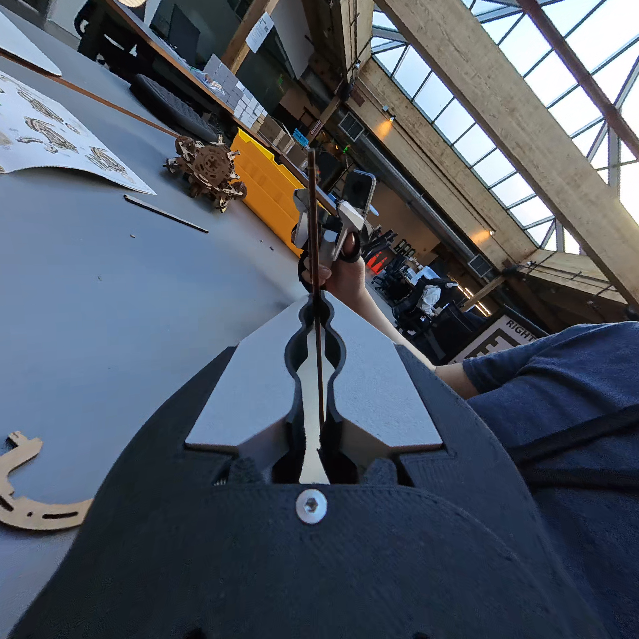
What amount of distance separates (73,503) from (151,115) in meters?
0.687

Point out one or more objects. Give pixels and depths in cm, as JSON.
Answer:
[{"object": "wooden sheet", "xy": [315, 263], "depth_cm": 13.8}, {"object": "counter", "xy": [104, 311], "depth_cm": 17.0}]

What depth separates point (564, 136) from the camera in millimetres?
3495

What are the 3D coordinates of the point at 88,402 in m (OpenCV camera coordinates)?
(-0.113, 0.041, 0.131)

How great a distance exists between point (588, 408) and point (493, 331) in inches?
29.00

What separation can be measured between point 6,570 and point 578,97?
653.1cm

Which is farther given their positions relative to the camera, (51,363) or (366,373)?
(51,363)

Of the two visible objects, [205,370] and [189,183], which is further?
[189,183]

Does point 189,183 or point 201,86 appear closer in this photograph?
point 189,183

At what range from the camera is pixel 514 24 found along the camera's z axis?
4097mm

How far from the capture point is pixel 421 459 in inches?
2.43

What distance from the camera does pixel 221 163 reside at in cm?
39.2

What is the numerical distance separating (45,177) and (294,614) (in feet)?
1.042

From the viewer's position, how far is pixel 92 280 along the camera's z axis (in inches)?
7.09

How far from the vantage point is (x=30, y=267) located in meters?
0.156

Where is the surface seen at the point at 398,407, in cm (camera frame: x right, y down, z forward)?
(2.1, 2.4, 7.3)

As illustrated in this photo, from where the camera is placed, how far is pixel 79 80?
0.396 metres

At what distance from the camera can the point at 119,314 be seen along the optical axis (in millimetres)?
176
